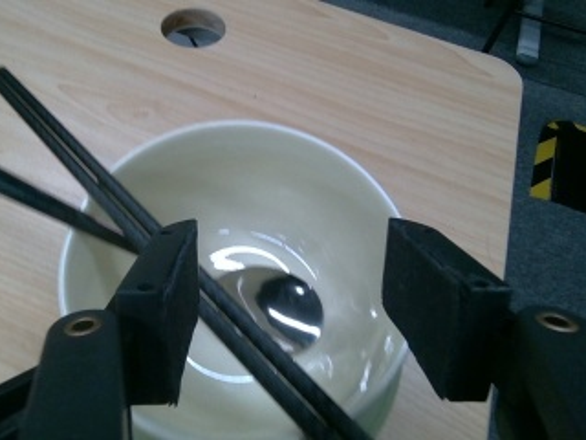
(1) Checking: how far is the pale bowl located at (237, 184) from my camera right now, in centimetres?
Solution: 18.0
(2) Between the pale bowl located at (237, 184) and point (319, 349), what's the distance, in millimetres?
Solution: 80
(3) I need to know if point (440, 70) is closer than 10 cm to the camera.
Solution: nope
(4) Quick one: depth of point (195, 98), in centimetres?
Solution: 26.4
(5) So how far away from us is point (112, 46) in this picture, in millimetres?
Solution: 277
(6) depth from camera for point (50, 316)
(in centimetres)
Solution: 17.9
